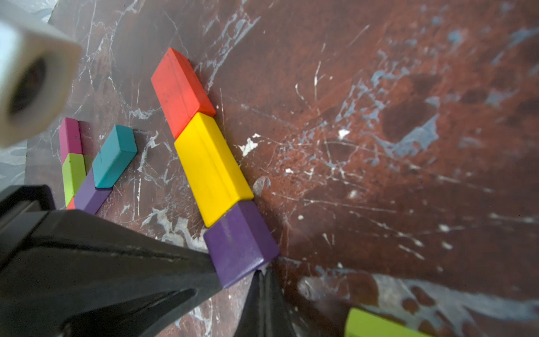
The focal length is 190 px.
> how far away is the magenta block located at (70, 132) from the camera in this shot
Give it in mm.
Roughly 261 mm
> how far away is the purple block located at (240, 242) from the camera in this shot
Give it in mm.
Roughly 91 mm
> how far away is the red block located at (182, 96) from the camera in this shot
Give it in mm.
Roughly 124 mm
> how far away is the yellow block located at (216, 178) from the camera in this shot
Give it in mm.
Roughly 104 mm
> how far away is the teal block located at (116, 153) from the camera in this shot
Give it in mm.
Roughly 170 mm
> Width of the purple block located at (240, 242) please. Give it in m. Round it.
Roughly 0.03 m
